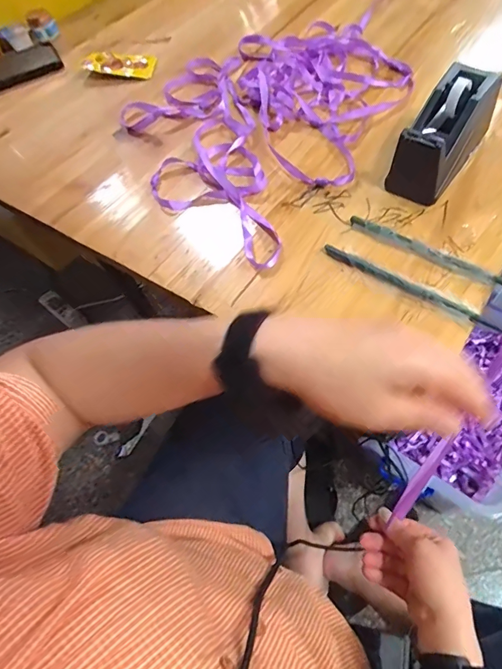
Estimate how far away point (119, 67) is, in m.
0.617
